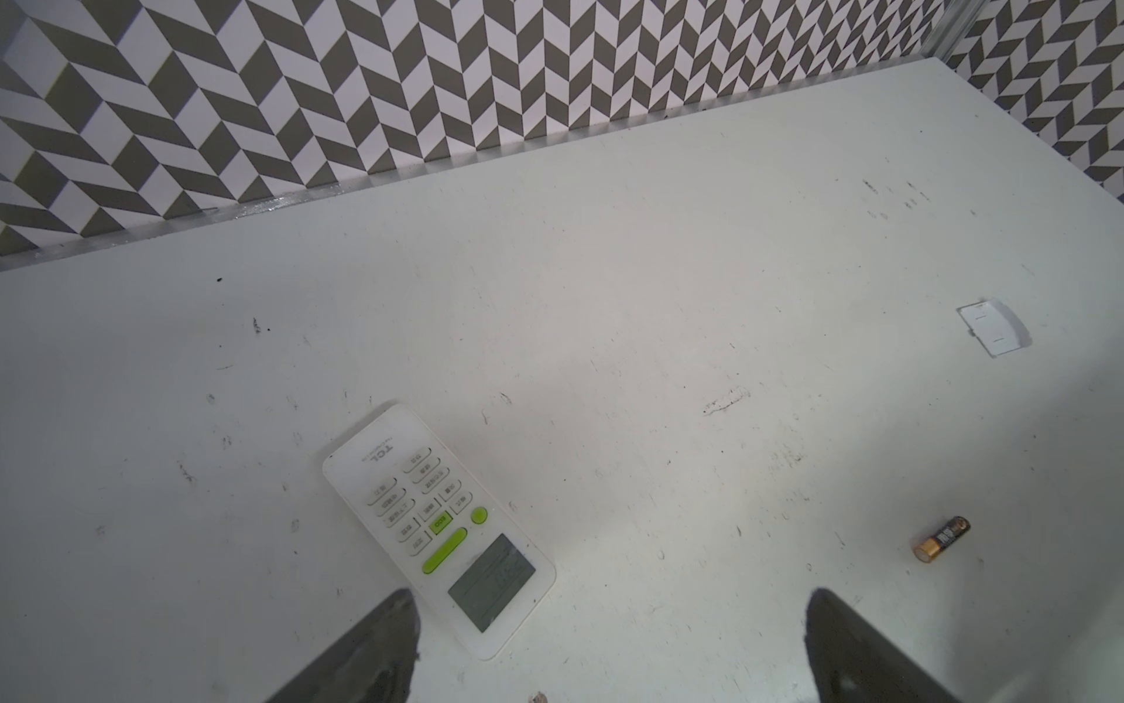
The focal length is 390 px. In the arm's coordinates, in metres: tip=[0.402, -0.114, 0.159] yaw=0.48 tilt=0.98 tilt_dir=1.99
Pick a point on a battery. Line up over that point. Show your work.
Battery: pixel (958, 525)
Going straight down, the gripper lands at: (575, 616)
Gap right in the image ≈ 0.251 m
Gap up in the image ≈ 0.049 m
Image right, in the arm's axes = (cos(yaw), sin(yaw)) = (cos(0.48), sin(0.48)) = (0.887, 0.462)
Image up, in the arm's axes = (-sin(yaw), cos(yaw)) = (-0.462, 0.887)
Move = gap right × image right + gap up × image up = 0.251 × (0.887, 0.462) + 0.049 × (-0.462, 0.887) = (0.200, 0.159) m
Target = tip + move = (0.402, -0.114) + (0.200, 0.159) = (0.602, 0.045) m
Length of the move = √(0.200² + 0.159²) = 0.256 m
Lined up to begin with (within 0.02 m)? 0.256 ≥ 0.02, so no
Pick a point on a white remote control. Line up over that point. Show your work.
White remote control: pixel (470, 562)
Going straight down, the gripper lands at: (575, 616)
Gap right in the image ≈ -0.059 m
Gap up in the image ≈ 0.024 m
Image right, in the arm's axes = (cos(yaw), sin(yaw)) = (cos(0.48), sin(0.48)) = (0.887, 0.462)
Image up, in the arm's axes = (-sin(yaw), cos(yaw)) = (-0.462, 0.887)
Move = gap right × image right + gap up × image up = -0.059 × (0.887, 0.462) + 0.024 × (-0.462, 0.887) = (-0.063, -0.006) m
Target = tip + move = (0.402, -0.114) + (-0.063, -0.006) = (0.339, -0.120) m
Length of the move = √((-0.063)² + (-0.006)²) = 0.063 m
Lined up to begin with (within 0.02 m)? 0.063 ≥ 0.02, so no
